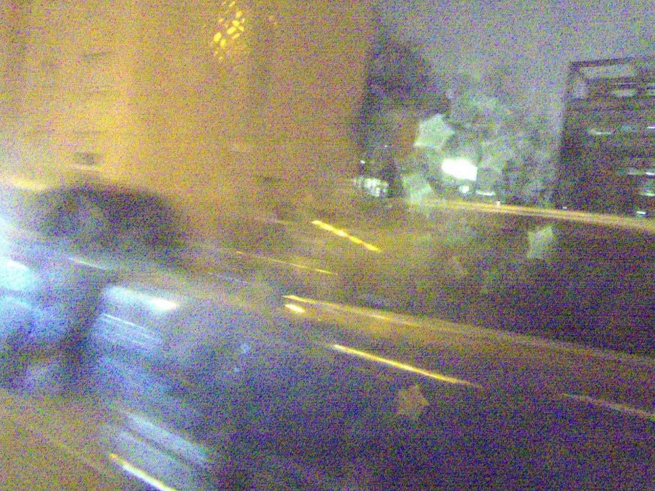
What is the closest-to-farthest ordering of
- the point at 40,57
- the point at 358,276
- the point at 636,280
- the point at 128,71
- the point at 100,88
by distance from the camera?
the point at 636,280 → the point at 358,276 → the point at 128,71 → the point at 100,88 → the point at 40,57

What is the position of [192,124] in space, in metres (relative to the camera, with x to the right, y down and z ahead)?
(-4.94, -4.34, 20.03)

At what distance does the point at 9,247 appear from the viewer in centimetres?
412

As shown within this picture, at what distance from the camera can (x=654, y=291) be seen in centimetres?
157

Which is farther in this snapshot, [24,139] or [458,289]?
[24,139]

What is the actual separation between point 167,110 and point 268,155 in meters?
4.87

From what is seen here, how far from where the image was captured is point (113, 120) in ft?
62.0

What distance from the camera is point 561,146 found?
35.5 metres

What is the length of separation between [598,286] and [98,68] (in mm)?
21525

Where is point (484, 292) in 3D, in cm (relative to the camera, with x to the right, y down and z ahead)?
(57, 17, 184)

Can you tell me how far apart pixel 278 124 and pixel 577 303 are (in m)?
22.2

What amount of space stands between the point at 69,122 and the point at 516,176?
30368mm

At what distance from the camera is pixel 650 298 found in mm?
1572

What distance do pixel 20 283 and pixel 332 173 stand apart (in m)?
22.5

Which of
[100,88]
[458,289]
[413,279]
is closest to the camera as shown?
[458,289]

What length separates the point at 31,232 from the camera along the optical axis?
4151mm

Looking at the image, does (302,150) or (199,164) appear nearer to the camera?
(199,164)

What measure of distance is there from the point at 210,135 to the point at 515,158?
1066 inches

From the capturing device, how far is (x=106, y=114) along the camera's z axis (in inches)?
759

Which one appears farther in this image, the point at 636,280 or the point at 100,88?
the point at 100,88

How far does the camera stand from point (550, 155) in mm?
34234

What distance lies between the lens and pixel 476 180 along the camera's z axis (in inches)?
1703

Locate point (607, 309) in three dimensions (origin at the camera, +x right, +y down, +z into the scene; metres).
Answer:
(0.92, 0.21, 1.61)
